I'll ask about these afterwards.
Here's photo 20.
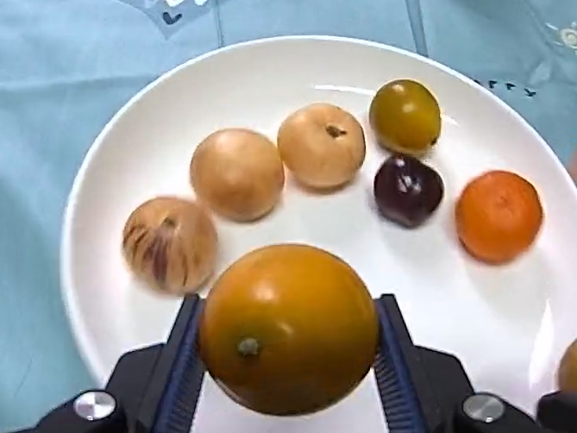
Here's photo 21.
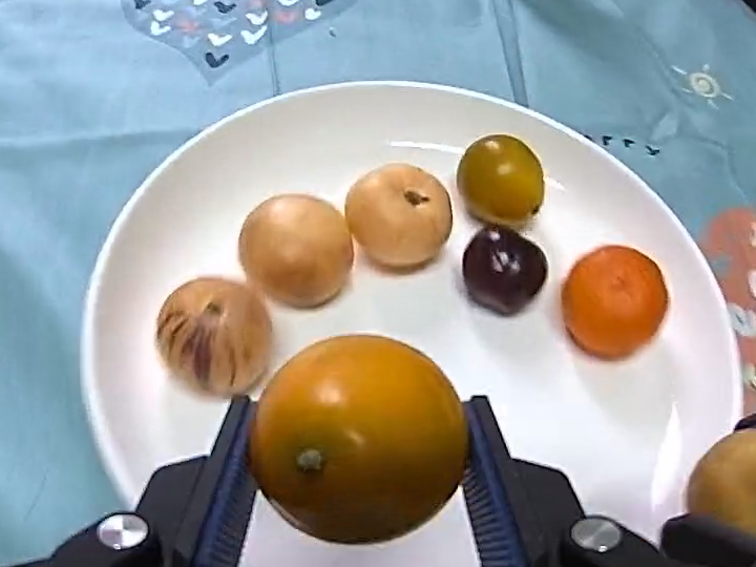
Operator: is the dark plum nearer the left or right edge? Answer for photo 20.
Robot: right
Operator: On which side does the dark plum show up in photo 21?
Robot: right
